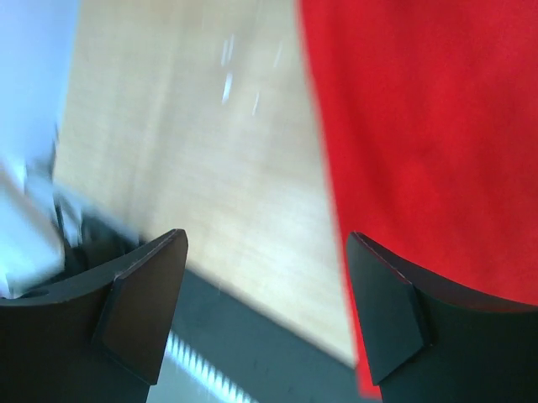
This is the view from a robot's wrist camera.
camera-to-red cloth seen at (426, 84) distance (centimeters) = 27
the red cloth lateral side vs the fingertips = right
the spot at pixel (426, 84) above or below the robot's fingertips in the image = above
